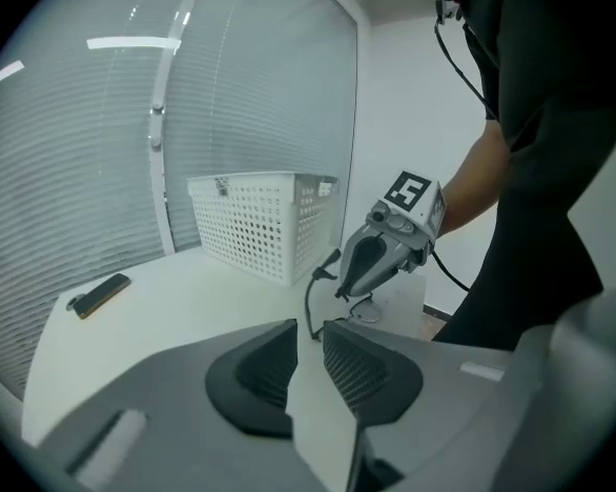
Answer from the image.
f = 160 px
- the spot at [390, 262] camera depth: 7.7 in
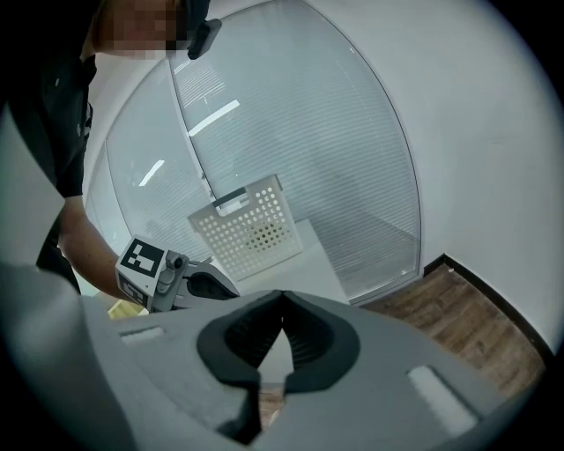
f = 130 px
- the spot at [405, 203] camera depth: 23.8 in
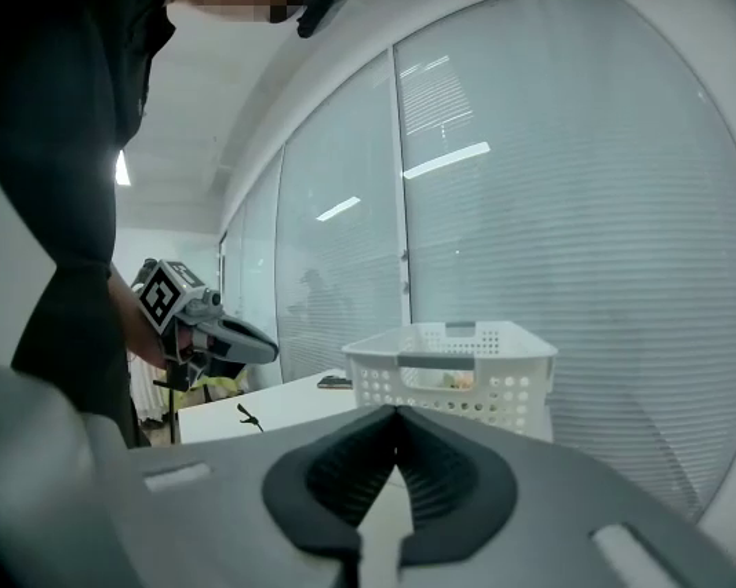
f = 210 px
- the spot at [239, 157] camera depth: 100.5 in
